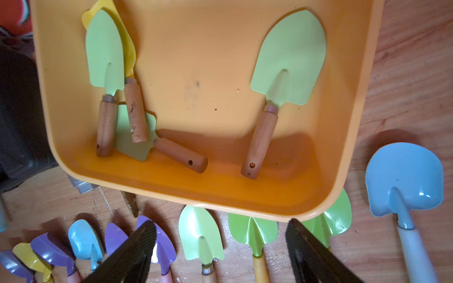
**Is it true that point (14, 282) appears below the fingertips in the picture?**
Yes.

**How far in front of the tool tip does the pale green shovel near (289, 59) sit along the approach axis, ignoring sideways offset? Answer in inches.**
5.9 in.

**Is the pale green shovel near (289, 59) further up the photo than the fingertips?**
Yes.

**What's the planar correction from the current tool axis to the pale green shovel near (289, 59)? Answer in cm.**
Right: 8.1 cm, then up: 8.2 cm.

